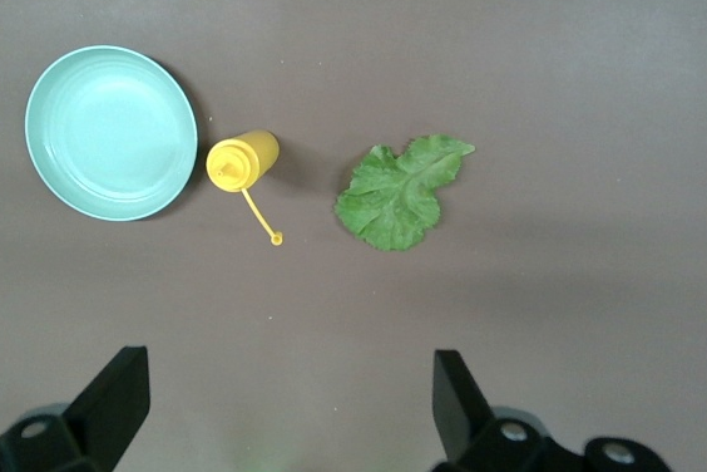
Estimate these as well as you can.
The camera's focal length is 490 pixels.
Is a small rightward camera yaw a good way to centre the yellow squeeze bottle seen at (242, 161)?
no
To crop this photo so the yellow squeeze bottle seen at (242, 161) stays in but the green lettuce leaf is cut off, which side should I trim from, left or right?
right
Camera's-eye view: which sideways move, left or right, would risk hitting the green lettuce leaf?
right
